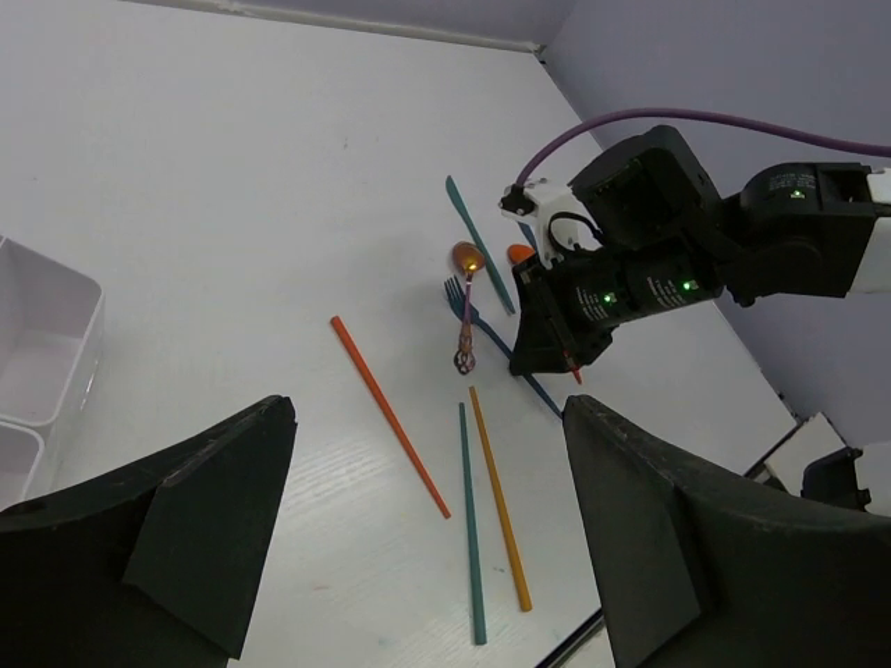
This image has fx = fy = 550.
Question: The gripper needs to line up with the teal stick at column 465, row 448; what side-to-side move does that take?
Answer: 0.020 meters to the right

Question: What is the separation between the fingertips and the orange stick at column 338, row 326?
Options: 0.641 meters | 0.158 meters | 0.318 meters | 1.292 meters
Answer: 0.318 meters

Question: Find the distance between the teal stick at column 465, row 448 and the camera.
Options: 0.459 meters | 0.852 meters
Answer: 0.459 meters

